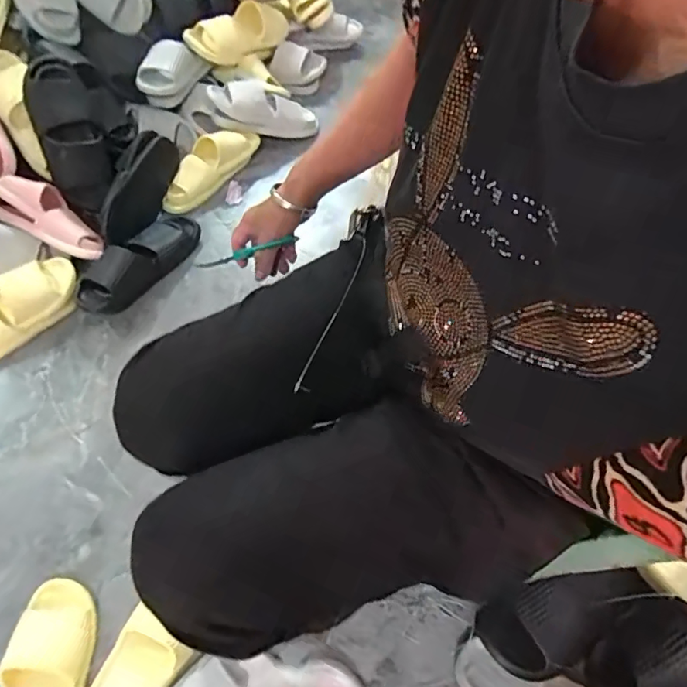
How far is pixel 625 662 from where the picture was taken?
61.1 cm

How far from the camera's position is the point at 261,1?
51.85 inches

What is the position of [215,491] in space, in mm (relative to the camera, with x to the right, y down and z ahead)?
(-105, 122, 411)

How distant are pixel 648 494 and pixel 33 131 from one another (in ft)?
4.29

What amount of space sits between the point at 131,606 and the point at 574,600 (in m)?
0.62

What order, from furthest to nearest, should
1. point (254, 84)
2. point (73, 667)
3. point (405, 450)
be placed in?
point (254, 84), point (73, 667), point (405, 450)

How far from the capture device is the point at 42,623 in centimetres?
69.8

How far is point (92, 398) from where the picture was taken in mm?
911

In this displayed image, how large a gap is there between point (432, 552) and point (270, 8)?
1.43 m

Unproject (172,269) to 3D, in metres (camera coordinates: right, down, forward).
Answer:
(-0.367, -0.159, 1.075)

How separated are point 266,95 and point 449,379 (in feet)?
3.72

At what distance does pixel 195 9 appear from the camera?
1265 mm

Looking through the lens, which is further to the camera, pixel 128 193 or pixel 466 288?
pixel 128 193

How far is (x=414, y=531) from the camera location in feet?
1.40

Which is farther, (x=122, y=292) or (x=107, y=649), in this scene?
(x=122, y=292)

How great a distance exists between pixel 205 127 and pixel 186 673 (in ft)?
3.87

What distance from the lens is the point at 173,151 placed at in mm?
1182

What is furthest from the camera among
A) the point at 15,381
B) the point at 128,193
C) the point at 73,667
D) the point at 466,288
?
the point at 128,193

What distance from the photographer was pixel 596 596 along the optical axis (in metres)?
0.68

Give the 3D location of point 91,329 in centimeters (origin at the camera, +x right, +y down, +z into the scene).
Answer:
(-49.9, -2.8, 99.0)

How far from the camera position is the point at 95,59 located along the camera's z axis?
1.15 meters

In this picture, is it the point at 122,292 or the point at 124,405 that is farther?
the point at 122,292

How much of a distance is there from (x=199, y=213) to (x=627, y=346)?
3.620ft
